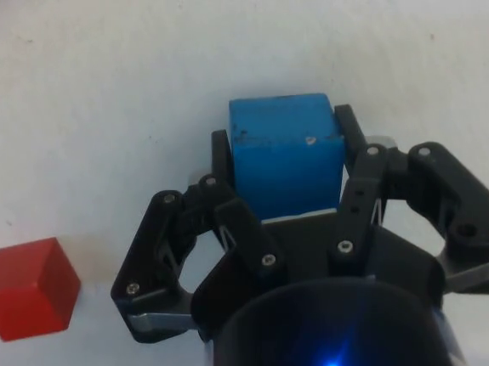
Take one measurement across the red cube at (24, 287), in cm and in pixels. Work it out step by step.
True size ≈ 6.7 cm
Edges: (15, 245), (35, 335)
Apparent size = √((35 - 15)² + (335 - 245)²) = 92 px
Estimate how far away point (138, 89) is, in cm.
31.1
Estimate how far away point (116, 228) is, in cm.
37.5
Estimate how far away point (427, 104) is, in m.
0.322
